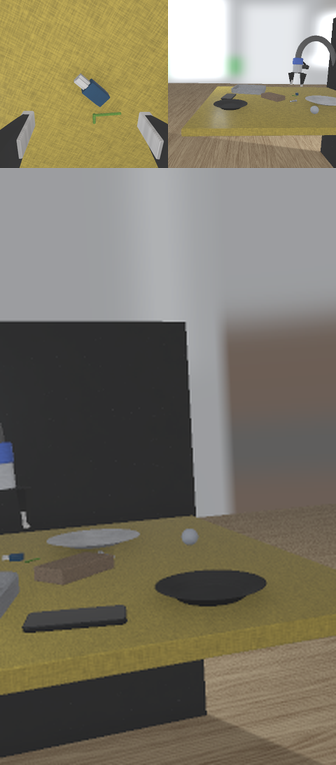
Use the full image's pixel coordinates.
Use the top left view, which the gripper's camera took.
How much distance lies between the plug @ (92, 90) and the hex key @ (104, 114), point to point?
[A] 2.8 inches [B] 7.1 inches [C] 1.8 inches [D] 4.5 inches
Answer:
[C]
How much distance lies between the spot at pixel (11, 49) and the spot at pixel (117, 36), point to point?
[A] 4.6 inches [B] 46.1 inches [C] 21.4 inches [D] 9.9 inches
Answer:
[A]
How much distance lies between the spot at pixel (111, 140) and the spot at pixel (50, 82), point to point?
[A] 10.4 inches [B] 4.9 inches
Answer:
[B]
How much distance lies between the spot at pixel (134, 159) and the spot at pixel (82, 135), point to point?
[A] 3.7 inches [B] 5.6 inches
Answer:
[A]
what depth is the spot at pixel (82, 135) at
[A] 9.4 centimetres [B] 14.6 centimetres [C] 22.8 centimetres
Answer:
[C]
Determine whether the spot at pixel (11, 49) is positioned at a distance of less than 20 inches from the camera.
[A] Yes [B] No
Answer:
[A]
